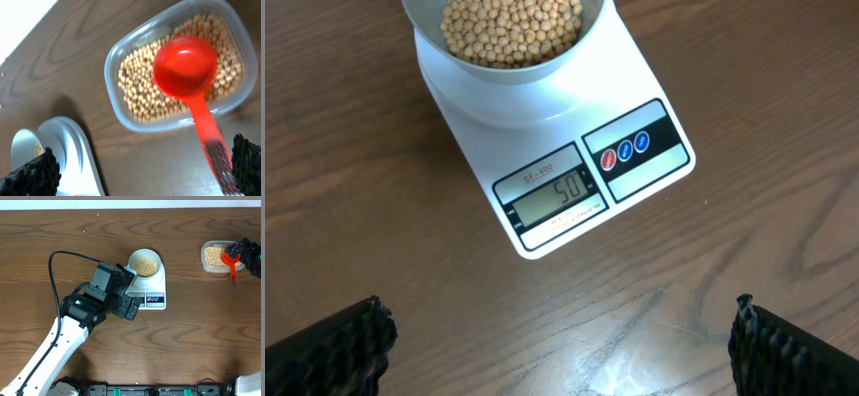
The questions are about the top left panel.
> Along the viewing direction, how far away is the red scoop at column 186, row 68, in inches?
7.1 inches
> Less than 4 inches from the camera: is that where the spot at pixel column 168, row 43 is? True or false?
False
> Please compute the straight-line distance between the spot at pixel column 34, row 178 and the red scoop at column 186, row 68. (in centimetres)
15.7 centimetres
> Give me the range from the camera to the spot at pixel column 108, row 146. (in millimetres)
328 millimetres
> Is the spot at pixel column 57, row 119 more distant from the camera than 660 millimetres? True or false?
False
